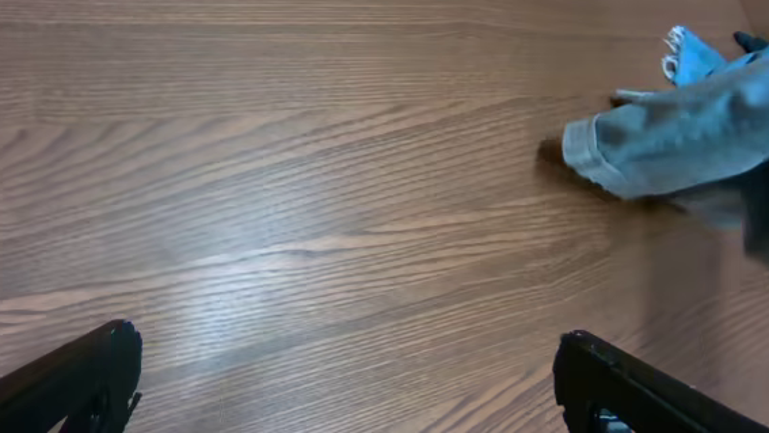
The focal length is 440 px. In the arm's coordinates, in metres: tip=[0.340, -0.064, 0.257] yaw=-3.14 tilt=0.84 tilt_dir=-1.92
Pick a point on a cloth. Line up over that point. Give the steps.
Cloth: at (685, 145)
Spot straight below the gripper: (220, 336)
Error right in the image ~ 0.376 m
Error up in the image ~ 0.168 m
Image right, in the arm's axes = (cos(yaw), sin(yaw)) = (cos(-3.14), sin(-3.14)) = (-1.000, -0.002)
Image up, in the arm's axes = (-sin(yaw), cos(yaw)) = (0.002, -1.000)
Move = error right * image right + error up * image up = 0.376 * (-1.000, -0.002) + 0.168 * (0.002, -1.000) = (-0.376, -0.169) m
New position = tip + move = (0.340, -0.064) + (-0.376, -0.169) = (-0.036, -0.233) m
Distance to move = sqrt((-0.376)**2 + (-0.169)**2) = 0.412 m
Lined up to begin with (within 0.02 m)? 0.412 >= 0.02, so no
